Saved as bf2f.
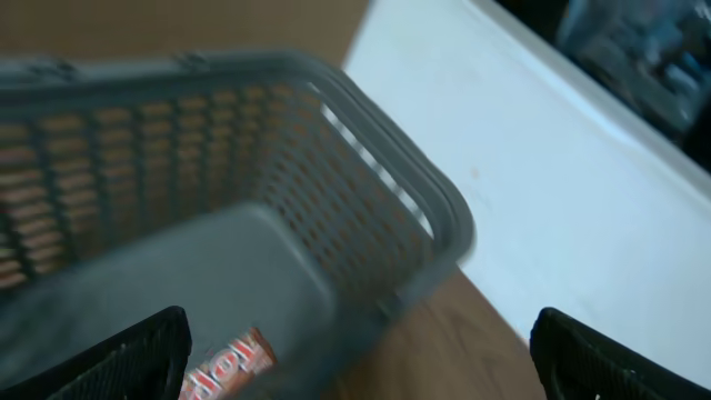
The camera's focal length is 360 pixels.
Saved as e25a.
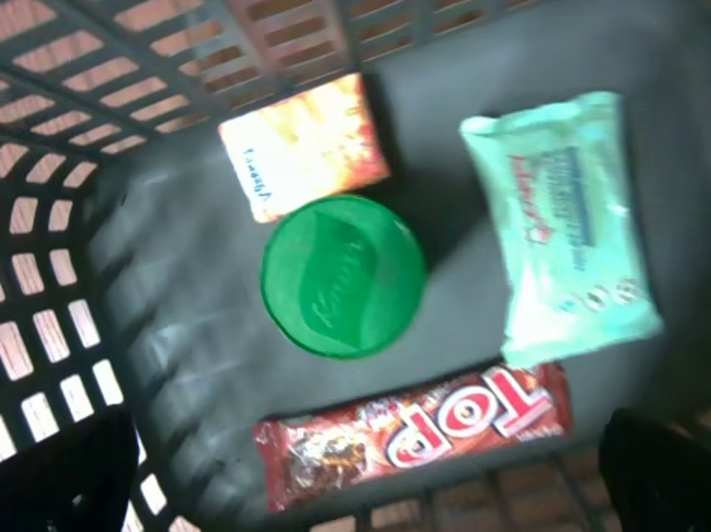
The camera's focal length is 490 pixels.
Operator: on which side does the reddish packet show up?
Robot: Right.
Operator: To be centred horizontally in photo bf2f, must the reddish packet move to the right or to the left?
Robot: Right.
